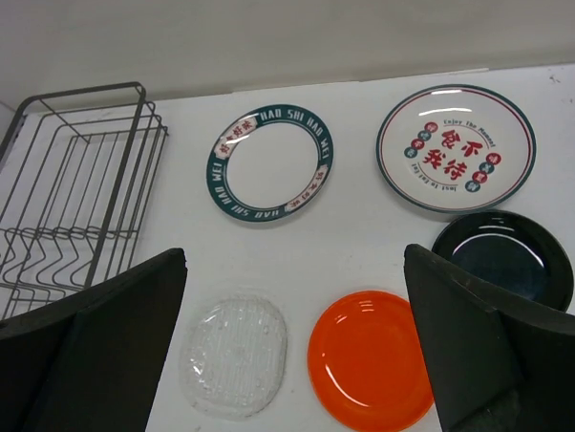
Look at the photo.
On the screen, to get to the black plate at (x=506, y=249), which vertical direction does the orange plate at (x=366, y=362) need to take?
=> Up.
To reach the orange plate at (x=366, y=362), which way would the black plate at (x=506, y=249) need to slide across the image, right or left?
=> Left.
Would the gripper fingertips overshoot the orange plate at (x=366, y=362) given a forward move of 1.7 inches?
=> No.
